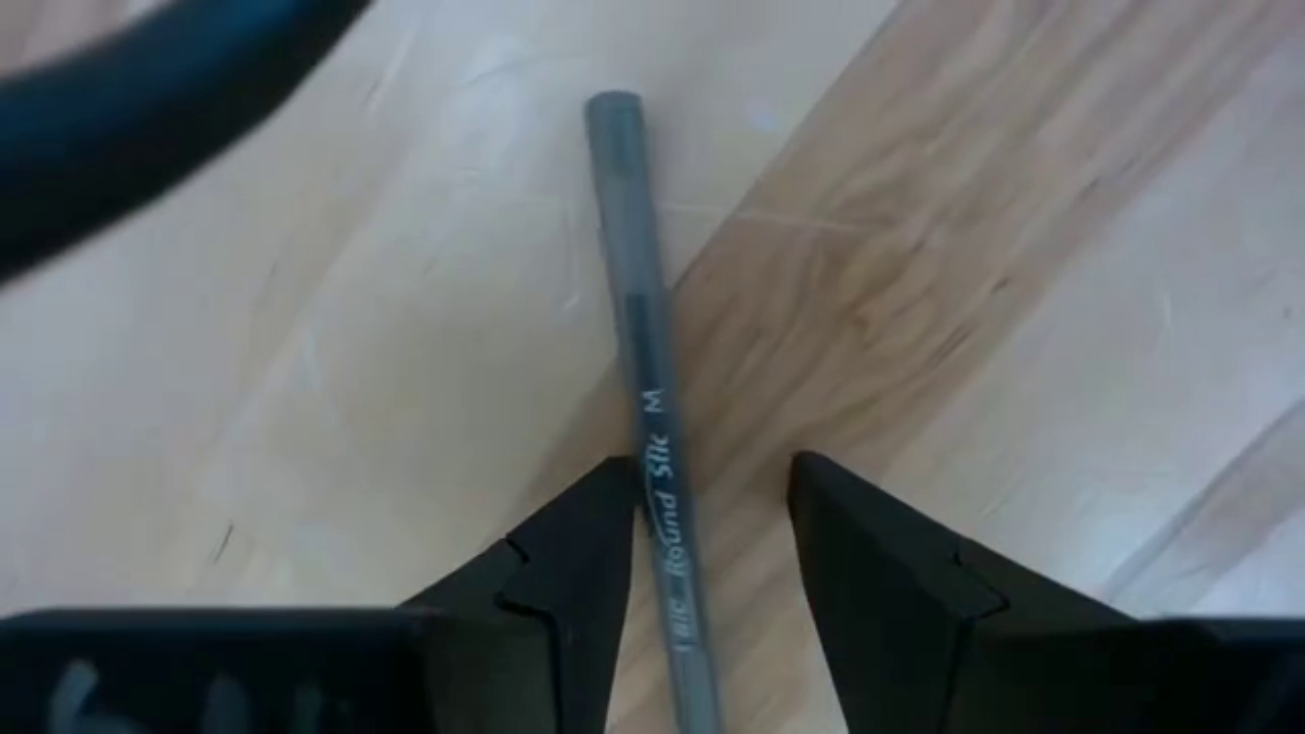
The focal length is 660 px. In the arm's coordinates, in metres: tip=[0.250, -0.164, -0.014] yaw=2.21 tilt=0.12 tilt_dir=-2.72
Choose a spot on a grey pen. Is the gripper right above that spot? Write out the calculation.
Grey pen: pixel (651, 408)
Where the gripper would land: (718, 489)
Gap right in the picture: about -0.011 m
Gap up in the picture: about 0.016 m
Picture right, in the arm's axes = (cos(yaw), sin(yaw)) = (cos(2.21), sin(2.21)) = (-0.597, 0.803)
Picture up, in the arm's axes = (-sin(yaw), cos(yaw)) = (-0.803, -0.597)
Move = gap right * picture right + gap up * picture up = -0.011 * (-0.597, 0.803) + 0.016 * (-0.803, -0.597) = (-0.006, -0.018) m
New position = tip + move = (0.250, -0.164) + (-0.006, -0.018) = (0.244, -0.182) m
Distance to move = sqrt((-0.006)^2 + (-0.018)^2) = 0.019 m
Lined up (within 0.02 m)? 0.019 < 0.02, so yes
